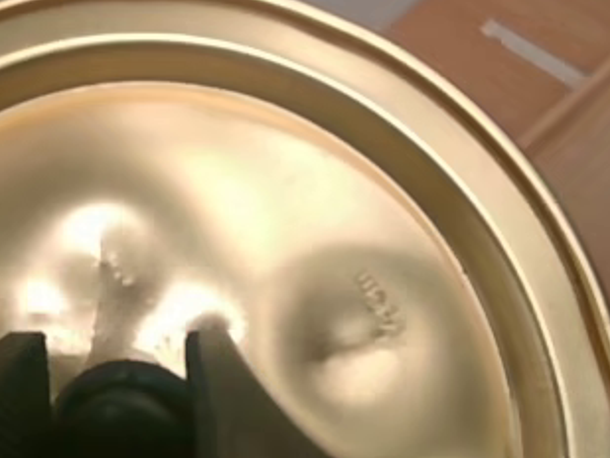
Q: Give me the depth of the spot at (x=137, y=241). Answer in a sentence.
A: I'd say 5.6 in.
Q: Give me the depth of the spot at (x=308, y=368). Answer in a sentence.
A: I'd say 5.6 in.
Q: Give me the depth of the spot at (x=589, y=385). Answer in a sentence.
A: I'd say 5.3 in.
Q: Give me the depth of the spot at (x=579, y=453). Answer in a sentence.
A: I'd say 5.3 in.
Q: Give me the depth of the spot at (x=81, y=16). Answer in a sentence.
A: I'd say 5.4 in.
Q: Give me the depth of the spot at (x=18, y=411). Answer in a sentence.
A: I'd say 4.2 in.
